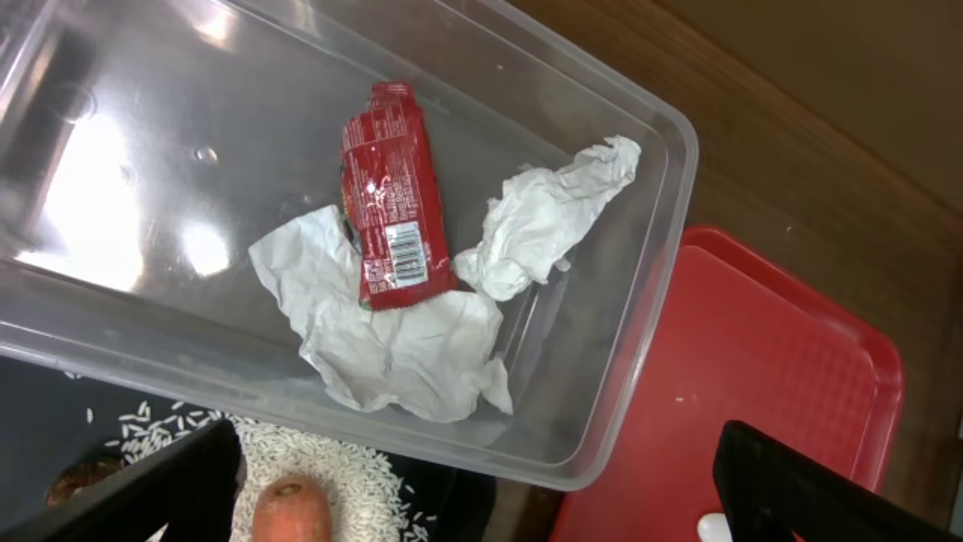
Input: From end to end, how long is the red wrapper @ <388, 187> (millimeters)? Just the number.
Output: 109
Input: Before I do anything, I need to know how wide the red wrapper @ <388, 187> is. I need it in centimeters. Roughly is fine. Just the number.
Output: 5
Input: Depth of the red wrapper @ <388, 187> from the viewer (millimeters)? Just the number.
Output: 249
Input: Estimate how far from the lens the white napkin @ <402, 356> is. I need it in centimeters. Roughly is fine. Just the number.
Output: 26
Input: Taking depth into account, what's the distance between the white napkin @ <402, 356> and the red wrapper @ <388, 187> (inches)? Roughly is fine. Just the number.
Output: 3
